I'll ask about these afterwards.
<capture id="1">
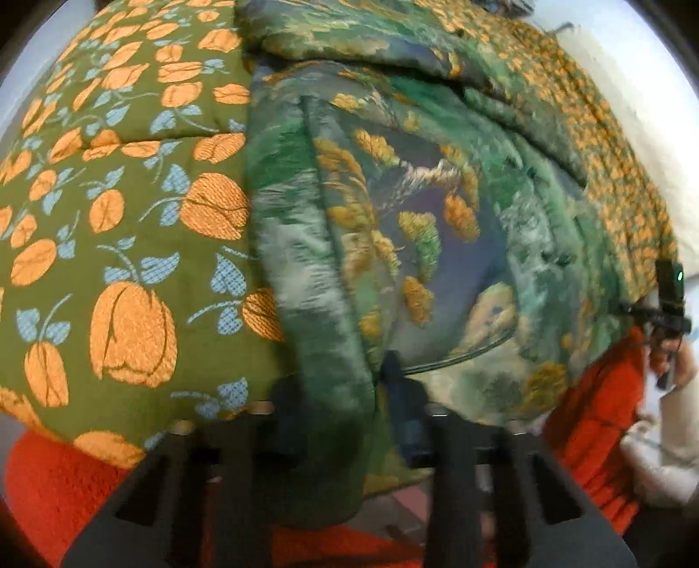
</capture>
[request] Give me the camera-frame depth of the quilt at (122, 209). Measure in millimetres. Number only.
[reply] 107
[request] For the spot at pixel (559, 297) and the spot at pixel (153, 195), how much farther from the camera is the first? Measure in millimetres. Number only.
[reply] 42
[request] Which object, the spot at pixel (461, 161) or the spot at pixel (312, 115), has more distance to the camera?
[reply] spot at pixel (461, 161)
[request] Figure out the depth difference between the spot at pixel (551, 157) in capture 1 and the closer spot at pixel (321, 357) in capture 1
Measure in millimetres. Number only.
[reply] 169
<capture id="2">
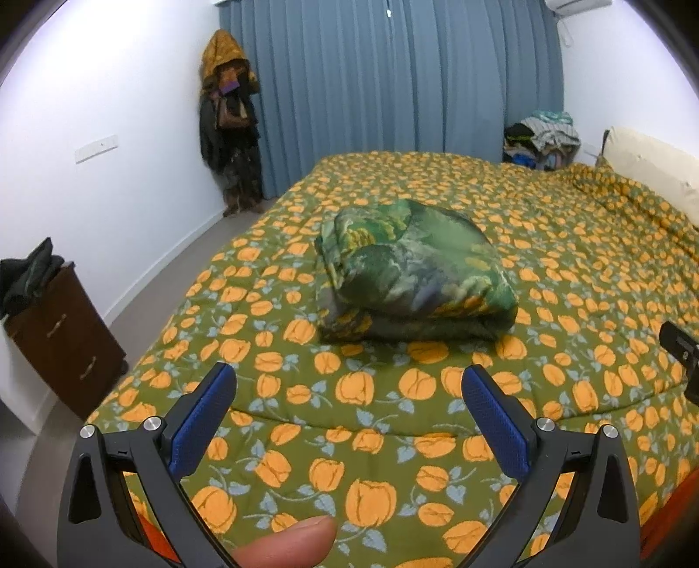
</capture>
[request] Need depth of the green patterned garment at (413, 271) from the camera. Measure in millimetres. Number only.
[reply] 306
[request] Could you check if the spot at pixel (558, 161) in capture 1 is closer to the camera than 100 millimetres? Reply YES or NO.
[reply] NO.
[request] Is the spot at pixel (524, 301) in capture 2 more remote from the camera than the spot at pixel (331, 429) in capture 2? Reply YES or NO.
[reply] YES.
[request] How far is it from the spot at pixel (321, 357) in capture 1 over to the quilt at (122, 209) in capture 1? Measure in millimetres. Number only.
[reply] 137
